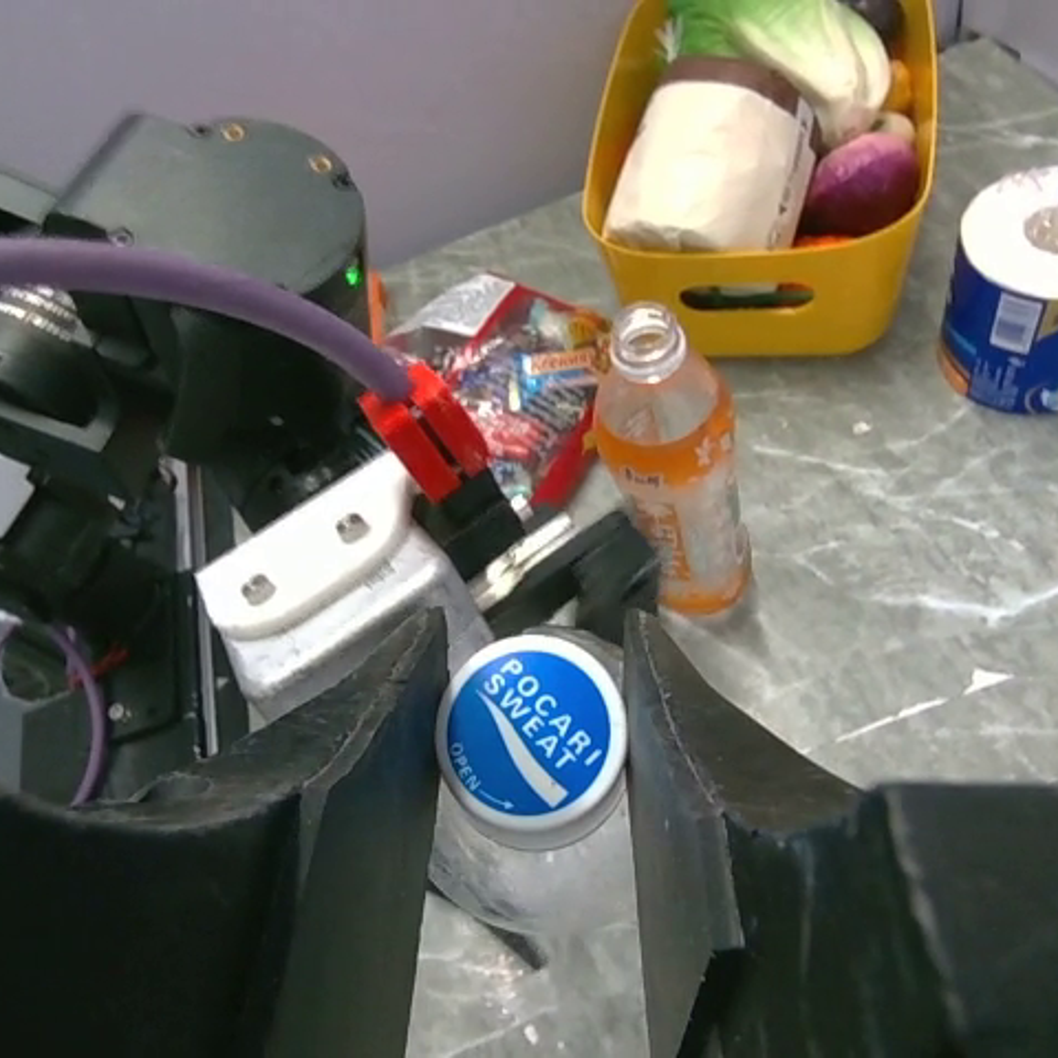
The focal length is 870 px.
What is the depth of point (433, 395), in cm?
14.9
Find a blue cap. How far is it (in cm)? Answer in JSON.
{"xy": [534, 746], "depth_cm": 12.8}
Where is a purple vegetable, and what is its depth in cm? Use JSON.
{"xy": [862, 177], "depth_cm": 52.3}
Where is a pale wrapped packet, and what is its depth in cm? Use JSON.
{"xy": [724, 166], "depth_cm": 49.4}
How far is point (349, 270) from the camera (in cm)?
19.5
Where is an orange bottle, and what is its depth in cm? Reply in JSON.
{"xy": [671, 477], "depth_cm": 38.4}
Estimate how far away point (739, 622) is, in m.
0.509
